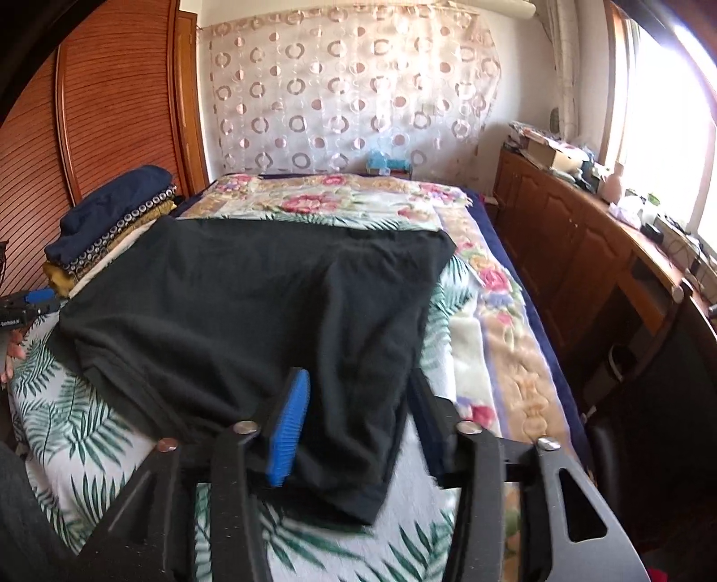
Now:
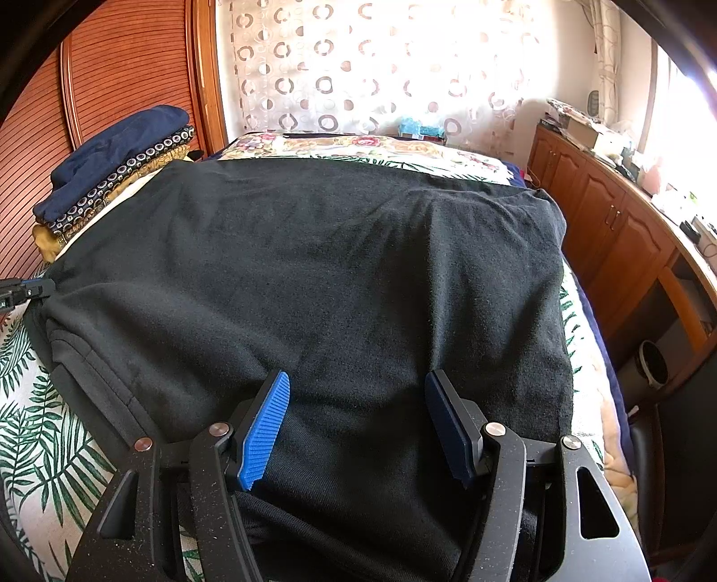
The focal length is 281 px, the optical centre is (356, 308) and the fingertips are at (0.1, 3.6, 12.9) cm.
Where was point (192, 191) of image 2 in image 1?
[178, 247]
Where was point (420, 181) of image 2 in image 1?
[342, 234]
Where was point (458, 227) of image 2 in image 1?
[348, 271]
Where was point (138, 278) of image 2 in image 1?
[144, 312]
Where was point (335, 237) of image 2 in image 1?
[270, 284]
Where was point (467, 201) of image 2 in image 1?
[362, 250]
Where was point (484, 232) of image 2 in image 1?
[367, 272]
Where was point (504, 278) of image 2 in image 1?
[373, 303]
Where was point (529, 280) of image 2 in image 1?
[395, 304]
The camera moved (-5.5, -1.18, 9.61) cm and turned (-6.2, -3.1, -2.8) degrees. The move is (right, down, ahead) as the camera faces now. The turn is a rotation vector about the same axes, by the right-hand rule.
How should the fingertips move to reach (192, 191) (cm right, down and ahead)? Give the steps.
Match in image 1: (178, 247)
Lens distortion: too large to triangulate
Depth ≈ 22.6 cm
Right of the camera ≈ -16.3 cm
Down from the camera ≈ -11.6 cm
Offset = (right, down, depth) - fingertips = (-16.3, -11.6, 22.6) - (0.1, 3.6, 12.9) = (-16.4, -15.2, 9.7) cm
If I closed now, would that point be between the fingertips? no
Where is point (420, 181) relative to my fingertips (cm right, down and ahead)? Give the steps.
Match in image 1: (342, 234)
Lens distortion: too large to triangulate
Depth ≈ 24.1 cm
Right of the camera ≈ 6.0 cm
Down from the camera ≈ -12.0 cm
Offset = (right, down, depth) - fingertips = (6.0, -12.0, 24.1) - (0.1, 3.6, 12.9) = (5.9, -15.6, 11.2) cm
If I closed now, would that point be between the fingertips? no
